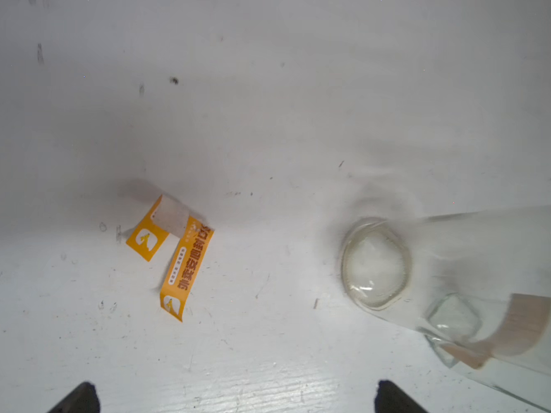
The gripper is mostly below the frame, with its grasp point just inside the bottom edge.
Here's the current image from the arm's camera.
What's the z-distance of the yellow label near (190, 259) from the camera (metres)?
Its depth is about 0.199 m.
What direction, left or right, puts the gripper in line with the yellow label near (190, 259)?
For the yellow label near (190, 259), it's left.
